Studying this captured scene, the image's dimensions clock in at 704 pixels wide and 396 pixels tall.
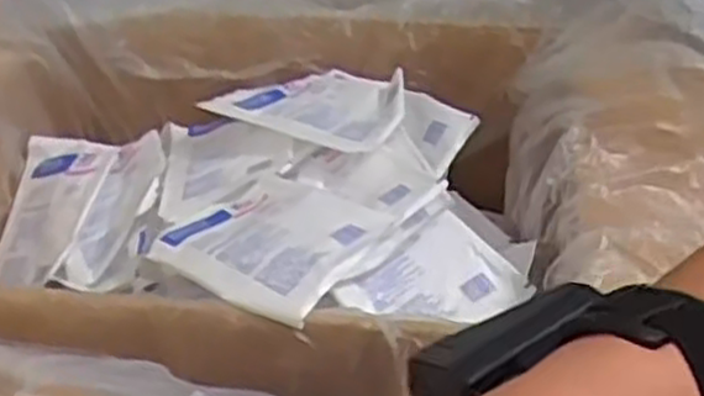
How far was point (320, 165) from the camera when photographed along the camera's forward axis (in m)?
0.82

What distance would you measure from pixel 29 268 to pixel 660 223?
56.2cm

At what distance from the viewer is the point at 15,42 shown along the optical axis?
3.075ft

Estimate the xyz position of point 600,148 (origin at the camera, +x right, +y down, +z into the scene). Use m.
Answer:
(0.201, -0.040, 0.728)

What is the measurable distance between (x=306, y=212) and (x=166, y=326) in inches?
5.25

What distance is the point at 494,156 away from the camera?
0.96 metres

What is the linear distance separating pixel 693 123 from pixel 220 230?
0.38 m

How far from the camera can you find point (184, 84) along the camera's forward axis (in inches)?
39.84

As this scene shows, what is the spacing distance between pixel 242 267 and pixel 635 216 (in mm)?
287

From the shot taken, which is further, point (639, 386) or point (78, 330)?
point (78, 330)

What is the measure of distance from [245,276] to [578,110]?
325mm

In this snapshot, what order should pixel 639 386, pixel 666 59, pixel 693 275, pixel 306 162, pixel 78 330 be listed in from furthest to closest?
1. pixel 306 162
2. pixel 666 59
3. pixel 78 330
4. pixel 693 275
5. pixel 639 386

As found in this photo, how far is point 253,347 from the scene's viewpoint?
2.093 ft

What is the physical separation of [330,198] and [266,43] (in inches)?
13.64

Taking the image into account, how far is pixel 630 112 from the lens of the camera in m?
0.73

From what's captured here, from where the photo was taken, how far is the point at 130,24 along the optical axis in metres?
0.94

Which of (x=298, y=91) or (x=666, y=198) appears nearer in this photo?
(x=666, y=198)

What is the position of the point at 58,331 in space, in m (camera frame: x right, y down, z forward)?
(-0.214, 0.097, 0.657)

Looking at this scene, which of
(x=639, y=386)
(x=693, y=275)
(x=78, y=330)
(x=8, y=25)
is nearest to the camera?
(x=639, y=386)

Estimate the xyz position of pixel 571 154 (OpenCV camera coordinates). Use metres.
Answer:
(0.179, -0.035, 0.738)

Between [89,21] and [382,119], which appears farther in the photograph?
[89,21]

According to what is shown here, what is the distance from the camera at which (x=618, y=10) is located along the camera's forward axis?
2.487 feet

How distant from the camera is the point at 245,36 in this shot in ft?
3.27
